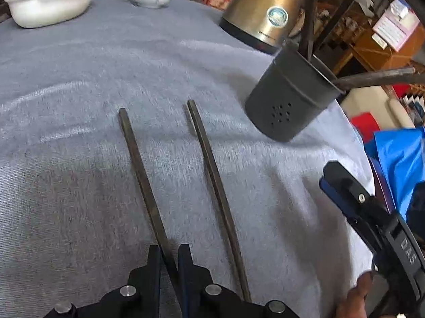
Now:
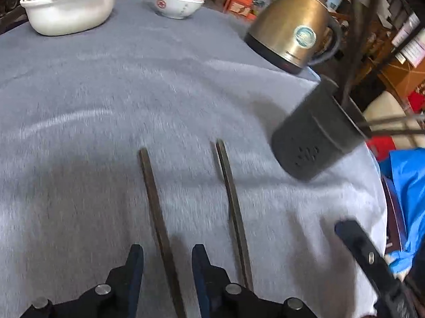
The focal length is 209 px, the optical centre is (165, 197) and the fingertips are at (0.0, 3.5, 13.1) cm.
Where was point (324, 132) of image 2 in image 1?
[295, 87]
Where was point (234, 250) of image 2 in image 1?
[212, 201]
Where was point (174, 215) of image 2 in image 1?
[147, 166]
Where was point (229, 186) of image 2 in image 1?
[202, 142]
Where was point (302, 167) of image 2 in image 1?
[278, 126]
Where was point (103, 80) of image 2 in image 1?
[80, 59]
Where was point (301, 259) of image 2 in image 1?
[285, 217]
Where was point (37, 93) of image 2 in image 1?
[18, 75]
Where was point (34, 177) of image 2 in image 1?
[13, 144]
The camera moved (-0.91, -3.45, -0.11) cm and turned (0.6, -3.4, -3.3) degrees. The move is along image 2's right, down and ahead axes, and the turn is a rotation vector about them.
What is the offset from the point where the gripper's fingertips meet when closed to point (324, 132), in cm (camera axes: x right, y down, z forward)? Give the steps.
In image 1: (295, 87)
Lens distortion: too large to triangulate
Depth ≈ 13.8 cm
Right of the camera ≈ 14.1 cm
Down from the camera ≈ -5.8 cm
From the fingertips = (right, down, depth) - fingertips = (14.1, -5.8, 13.8) - (0.0, 3.5, 13.1) = (14.1, -9.3, 0.7) cm
Between the fingers? no
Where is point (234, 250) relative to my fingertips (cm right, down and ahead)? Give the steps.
In image 1: (212, 201)
Lens distortion: small
Without the rotation = (212, 201) rotated by (-0.6, 3.4, 3.3) degrees = (225, 206)
Shift in y = 206 - 250 = -44 px
Pixels from centre = 206 - 197 = 9 px
Depth = (focal length × move down - pixels from centre × move ahead) / shift = (209 × (-3.45) - 9 × (-0.11)) / (-44) = (-721.05 - (-0.99)) / (-44) = -720.06 / (-44) = 16.4 cm
Right of the camera ≈ 5.7 cm
Down from the camera ≈ 4.4 cm
From the fingertips = (right, down, depth) - fingertips = (5.7, 4.4, 16.4) - (0.0, 3.5, 13.1) = (5.7, 0.9, 3.3) cm
Between the fingers? no
